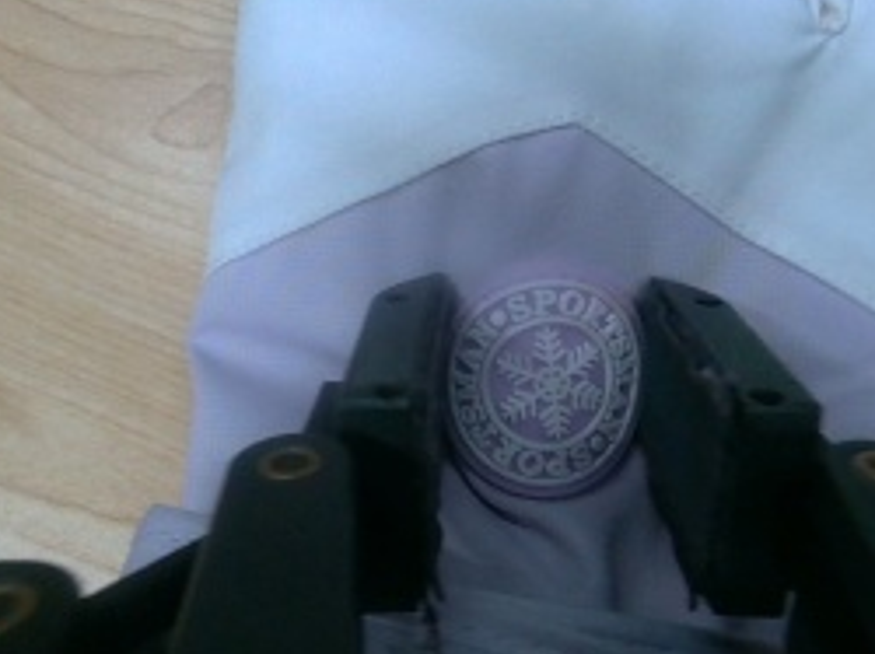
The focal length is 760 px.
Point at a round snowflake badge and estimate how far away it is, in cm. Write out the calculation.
Location: (544, 365)
Edge pixels: (544, 281), (544, 494)
Size in pixels = 494 - 281 = 213 px
True size: about 2.6 cm
Distance = focal length * true size / size in pixels = 760 * 2.6 / 213 = 9.3 cm
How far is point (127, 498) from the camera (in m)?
0.120
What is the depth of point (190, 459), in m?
0.117
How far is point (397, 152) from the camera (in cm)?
9.5
